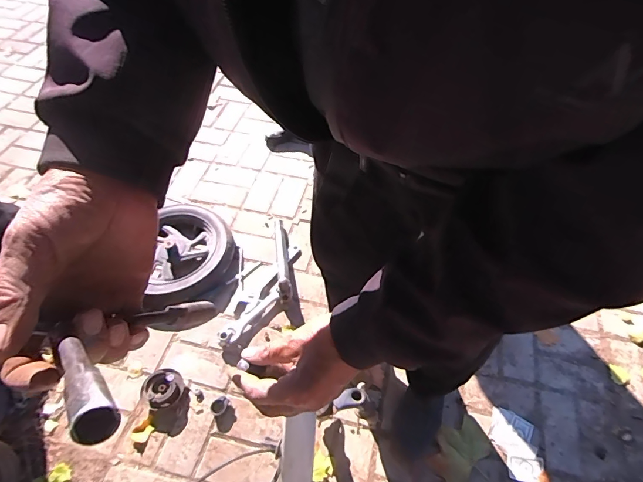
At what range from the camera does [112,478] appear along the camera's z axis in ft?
3.07

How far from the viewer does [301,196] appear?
146.7 cm

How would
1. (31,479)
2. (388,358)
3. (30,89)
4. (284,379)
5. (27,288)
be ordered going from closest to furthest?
(27,288)
(388,358)
(284,379)
(31,479)
(30,89)

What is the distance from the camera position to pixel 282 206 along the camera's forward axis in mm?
1432

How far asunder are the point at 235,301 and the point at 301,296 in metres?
0.20

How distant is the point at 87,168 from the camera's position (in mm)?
243

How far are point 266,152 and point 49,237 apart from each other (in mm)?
1440

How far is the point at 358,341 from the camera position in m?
0.31

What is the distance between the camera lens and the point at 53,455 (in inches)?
37.83

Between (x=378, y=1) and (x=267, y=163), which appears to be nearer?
(x=378, y=1)

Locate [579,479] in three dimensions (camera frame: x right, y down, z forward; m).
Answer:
(0.636, 0.587, 0.899)

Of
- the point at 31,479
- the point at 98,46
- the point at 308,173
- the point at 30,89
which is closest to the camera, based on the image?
the point at 98,46

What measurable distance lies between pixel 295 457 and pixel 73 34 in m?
0.58

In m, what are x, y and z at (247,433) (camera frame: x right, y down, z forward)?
(-0.182, 0.480, 0.977)

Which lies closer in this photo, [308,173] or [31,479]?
[31,479]

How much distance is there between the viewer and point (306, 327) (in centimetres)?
35.9

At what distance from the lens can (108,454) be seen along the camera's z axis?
0.95 m

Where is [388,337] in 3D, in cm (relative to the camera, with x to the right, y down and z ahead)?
(5.4, 7.7, 30.2)

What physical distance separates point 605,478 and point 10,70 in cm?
285.3

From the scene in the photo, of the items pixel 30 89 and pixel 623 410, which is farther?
pixel 30 89

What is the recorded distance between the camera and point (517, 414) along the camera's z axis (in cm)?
98.4

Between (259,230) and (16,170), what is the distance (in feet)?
3.27

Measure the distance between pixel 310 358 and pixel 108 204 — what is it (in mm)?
197
